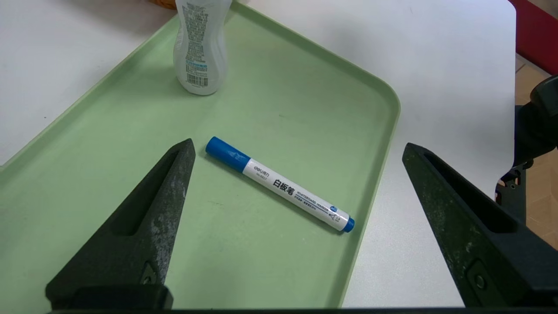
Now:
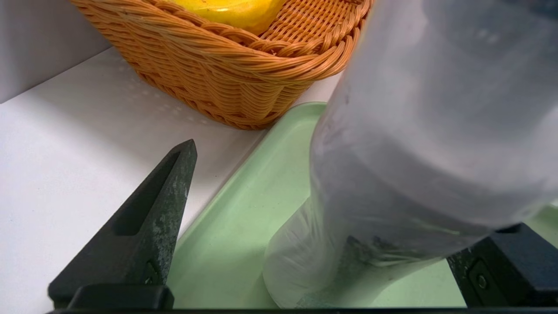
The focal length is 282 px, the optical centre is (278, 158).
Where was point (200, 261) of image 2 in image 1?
[143, 69]
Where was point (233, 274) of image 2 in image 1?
[161, 76]
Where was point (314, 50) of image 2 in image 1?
out of view
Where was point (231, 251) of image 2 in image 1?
[160, 67]
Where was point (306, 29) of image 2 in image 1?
out of view
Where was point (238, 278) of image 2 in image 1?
[164, 78]
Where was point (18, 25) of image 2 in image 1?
out of view
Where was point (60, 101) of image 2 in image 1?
out of view
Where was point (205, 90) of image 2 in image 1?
out of view
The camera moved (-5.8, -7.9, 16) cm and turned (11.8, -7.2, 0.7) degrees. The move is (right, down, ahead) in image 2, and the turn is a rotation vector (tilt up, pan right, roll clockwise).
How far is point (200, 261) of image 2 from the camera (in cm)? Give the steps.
Match in image 1: (143, 69)
Lens distortion: small
Without the rotation = (143, 69) rotated by (-11.8, 7.2, -0.7) degrees = (188, 134)
Shift in y = 134 − 261 = -127 px
Pixels from centre = 134 − 158 = -24 px
Depth = (focal length × move down − pixels from centre × move ahead) / shift = (282 × (-7.9) − (-24) × 16) / (-127) = (-2227.8 − (-384)) / (-127) = -1843.8 / (-127) = 14.5 cm
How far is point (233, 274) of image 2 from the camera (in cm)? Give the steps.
Match in image 1: (161, 76)
Lens distortion: small
Without the rotation = (161, 76) rotated by (-11.8, 7.2, -0.7) degrees = (204, 139)
Shift in y = 139 − 274 = -135 px
Pixels from centre = 139 − 158 = -19 px
Depth = (focal length × move down − pixels from centre × move ahead) / shift = (282 × (-7.9) − (-19) × 16) / (-135) = (-2227.8 − (-304)) / (-135) = -1923.8 / (-135) = 14.3 cm
